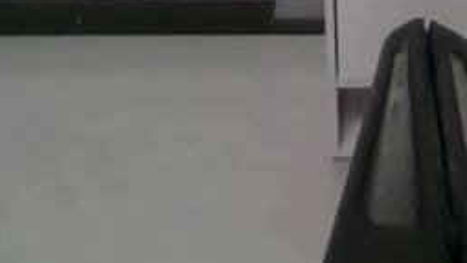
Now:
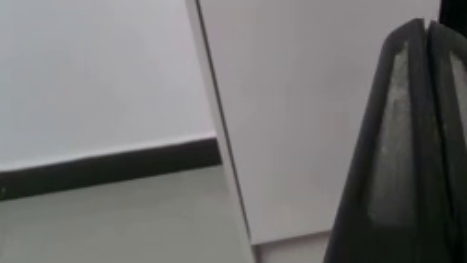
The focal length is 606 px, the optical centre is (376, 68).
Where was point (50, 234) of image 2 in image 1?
[119, 73]
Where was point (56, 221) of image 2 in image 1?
[127, 62]
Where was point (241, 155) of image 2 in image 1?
out of view
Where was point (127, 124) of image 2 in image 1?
out of view
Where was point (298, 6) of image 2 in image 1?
out of view
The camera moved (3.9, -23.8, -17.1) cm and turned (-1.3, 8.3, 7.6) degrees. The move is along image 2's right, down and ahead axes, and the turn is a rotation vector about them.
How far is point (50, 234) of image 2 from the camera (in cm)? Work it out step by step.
In image 1: (119, 73)
Lens distortion: small
Without the rotation = (119, 73) rotated by (1.3, -8.3, -7.6) degrees = (11, 102)
Shift in y = 102 − 234 = -132 px
Pixels from centre = 102 − 68 = 34 px
Depth = (focal length × move down − pixels from centre × move ahead) ÷ shift = (606 × (-23.8) − 34 × (-17.1)) ÷ (-132) = (-14422.8 − (-581.4)) ÷ (-132) = -13841.4 ÷ (-132) = 104.9 cm
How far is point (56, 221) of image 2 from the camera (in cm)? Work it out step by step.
In image 1: (127, 62)
Lens distortion: small
Without the rotation = (127, 62) rotated by (1.3, -8.3, -7.6) degrees = (18, 89)
Shift in y = 89 − 221 = -132 px
Pixels from centre = 89 − 68 = 21 px
Depth = (focal length × move down − pixels from centre × move ahead) ÷ shift = (606 × (-23.8) − 21 × (-17.1)) ÷ (-132) = (-14422.8 − (-359.1)) ÷ (-132) = -14063.7 ÷ (-132) = 106.5 cm
